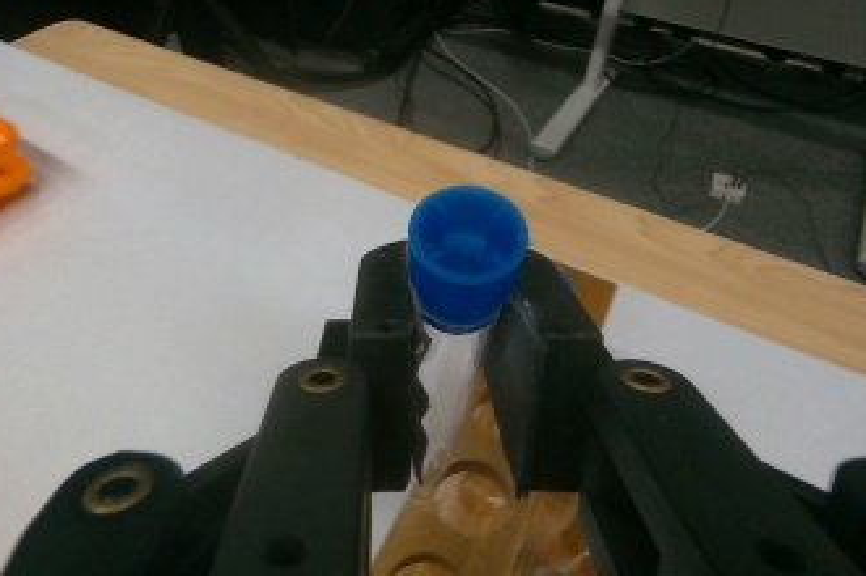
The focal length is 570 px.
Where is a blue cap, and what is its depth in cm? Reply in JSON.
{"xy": [469, 236], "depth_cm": 8.3}
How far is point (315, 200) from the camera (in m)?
0.387
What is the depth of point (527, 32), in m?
1.613
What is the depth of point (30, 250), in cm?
35.4
